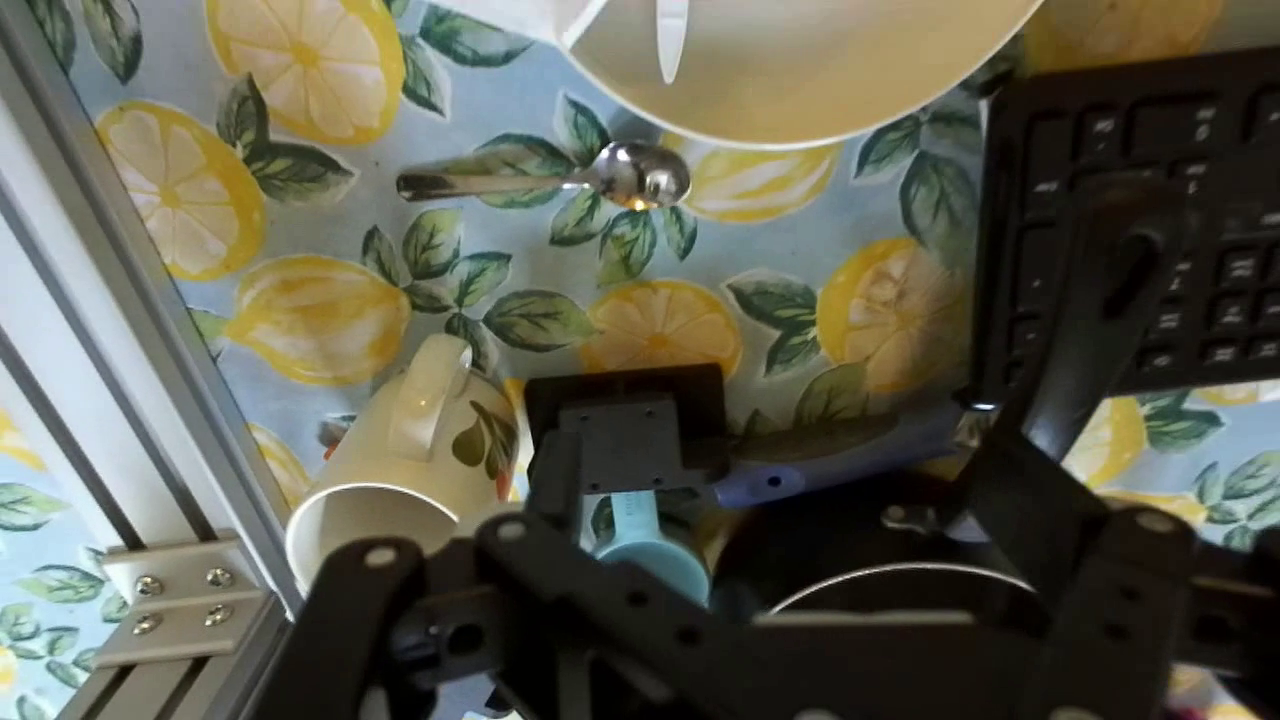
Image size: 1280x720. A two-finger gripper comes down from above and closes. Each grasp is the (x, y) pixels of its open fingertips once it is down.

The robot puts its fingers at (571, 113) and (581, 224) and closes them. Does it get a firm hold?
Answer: No

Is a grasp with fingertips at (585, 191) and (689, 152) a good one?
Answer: No

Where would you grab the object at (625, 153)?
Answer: [[636, 114], [636, 225]]

